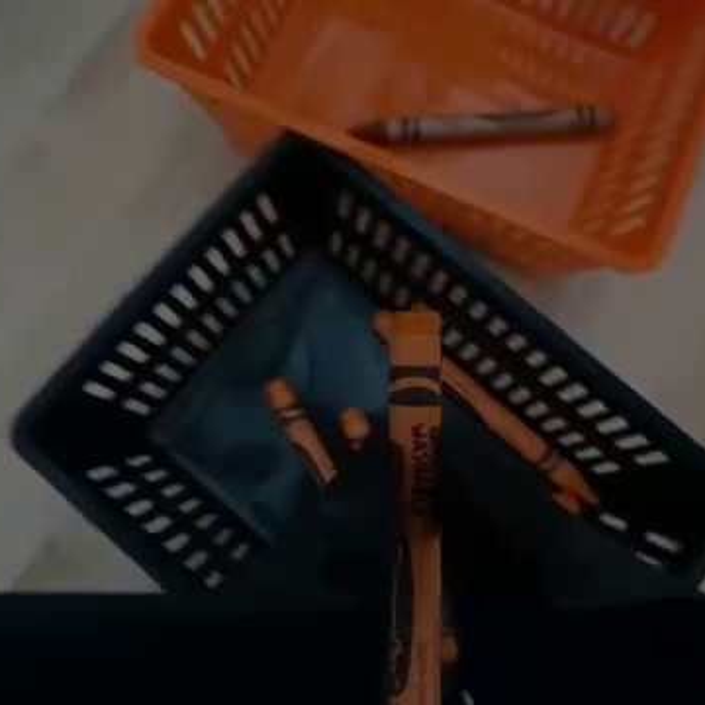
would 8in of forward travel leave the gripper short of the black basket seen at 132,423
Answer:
no
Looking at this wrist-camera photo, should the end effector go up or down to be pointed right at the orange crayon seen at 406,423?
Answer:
up
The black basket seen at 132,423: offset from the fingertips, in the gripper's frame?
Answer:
3.2in left, 1.3in down, 3.2in forward
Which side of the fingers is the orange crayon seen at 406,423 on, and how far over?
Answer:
0.1in left
